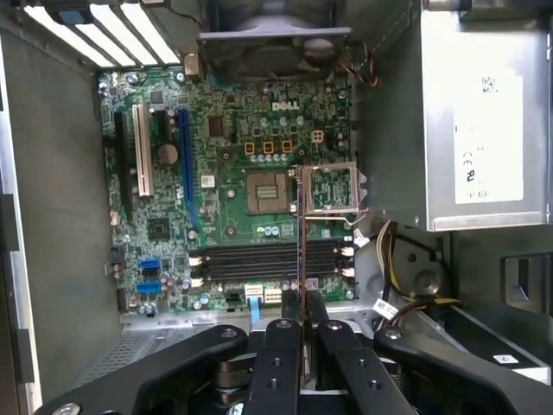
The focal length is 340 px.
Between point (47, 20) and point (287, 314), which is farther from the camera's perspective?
point (47, 20)

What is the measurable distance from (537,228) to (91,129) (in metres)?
0.376

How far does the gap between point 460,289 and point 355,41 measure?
0.855 feet

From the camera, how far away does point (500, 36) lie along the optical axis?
0.199 meters

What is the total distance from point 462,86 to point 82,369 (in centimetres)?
35.3

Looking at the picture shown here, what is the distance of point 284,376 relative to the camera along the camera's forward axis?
8.3 centimetres

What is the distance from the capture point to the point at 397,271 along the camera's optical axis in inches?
14.37

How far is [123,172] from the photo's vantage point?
33.1 centimetres

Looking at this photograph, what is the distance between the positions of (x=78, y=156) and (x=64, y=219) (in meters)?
0.059

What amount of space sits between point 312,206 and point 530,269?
182 mm

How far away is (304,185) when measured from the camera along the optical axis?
0.338 m

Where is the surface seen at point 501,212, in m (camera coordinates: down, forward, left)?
(0.000, 0.208, -0.138)

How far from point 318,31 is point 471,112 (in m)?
0.103

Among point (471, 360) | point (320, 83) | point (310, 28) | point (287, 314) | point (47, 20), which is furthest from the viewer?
point (320, 83)

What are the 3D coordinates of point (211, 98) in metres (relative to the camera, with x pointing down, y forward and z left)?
(-0.112, 0.335, 0.065)

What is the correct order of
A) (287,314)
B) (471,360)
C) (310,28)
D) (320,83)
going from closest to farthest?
(471,360)
(287,314)
(310,28)
(320,83)

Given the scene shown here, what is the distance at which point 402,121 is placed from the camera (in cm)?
23.3

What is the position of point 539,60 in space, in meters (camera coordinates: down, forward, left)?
(-0.090, 0.201, -0.156)

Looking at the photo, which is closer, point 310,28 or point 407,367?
point 407,367

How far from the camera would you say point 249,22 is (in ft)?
0.641

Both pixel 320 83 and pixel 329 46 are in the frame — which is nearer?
pixel 329 46

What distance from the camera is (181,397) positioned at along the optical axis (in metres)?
0.094

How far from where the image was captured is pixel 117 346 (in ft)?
1.068
